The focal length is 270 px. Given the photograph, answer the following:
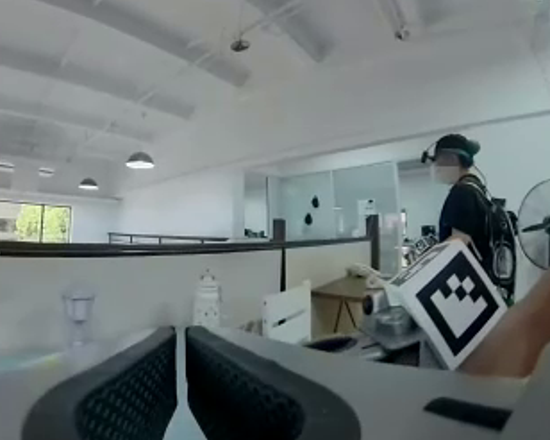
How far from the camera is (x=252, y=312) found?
3.842 ft

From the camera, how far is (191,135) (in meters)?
5.241

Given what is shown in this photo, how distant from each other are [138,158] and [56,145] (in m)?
2.458

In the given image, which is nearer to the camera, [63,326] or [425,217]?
[63,326]

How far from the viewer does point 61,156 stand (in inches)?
170.84

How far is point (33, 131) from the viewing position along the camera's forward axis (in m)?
3.898

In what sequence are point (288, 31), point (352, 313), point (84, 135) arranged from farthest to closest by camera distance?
point (84, 135), point (288, 31), point (352, 313)

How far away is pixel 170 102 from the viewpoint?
4738 millimetres

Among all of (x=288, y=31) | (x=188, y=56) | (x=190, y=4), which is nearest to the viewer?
(x=190, y=4)

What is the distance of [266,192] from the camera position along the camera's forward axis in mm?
5801

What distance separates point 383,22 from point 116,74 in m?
4.129

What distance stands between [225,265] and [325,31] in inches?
146.01

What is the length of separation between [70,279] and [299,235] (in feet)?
18.444

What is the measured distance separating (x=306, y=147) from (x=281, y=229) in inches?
51.42

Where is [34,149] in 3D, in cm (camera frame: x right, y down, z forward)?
(-496.2, -148.6, 402.2)

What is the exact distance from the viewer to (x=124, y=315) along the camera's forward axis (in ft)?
2.164

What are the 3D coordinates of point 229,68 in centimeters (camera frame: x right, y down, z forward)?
(-63.8, -255.3, 414.6)

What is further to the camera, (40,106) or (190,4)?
(40,106)

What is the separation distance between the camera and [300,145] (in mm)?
4209

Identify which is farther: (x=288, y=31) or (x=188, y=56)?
(x=188, y=56)

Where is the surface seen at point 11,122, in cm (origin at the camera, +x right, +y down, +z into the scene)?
(-519.0, -199.6, 347.2)

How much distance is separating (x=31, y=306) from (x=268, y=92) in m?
4.703

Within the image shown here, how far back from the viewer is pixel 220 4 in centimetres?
267.6
